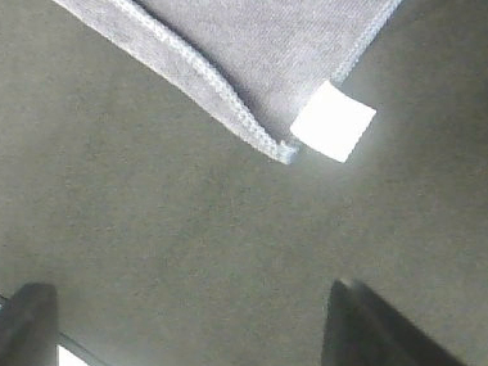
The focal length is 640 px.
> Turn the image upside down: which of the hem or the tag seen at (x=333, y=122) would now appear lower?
the hem
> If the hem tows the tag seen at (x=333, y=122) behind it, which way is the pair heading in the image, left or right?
left
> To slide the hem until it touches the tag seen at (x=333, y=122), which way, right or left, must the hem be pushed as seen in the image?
right
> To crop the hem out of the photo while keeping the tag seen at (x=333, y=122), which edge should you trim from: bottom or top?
top
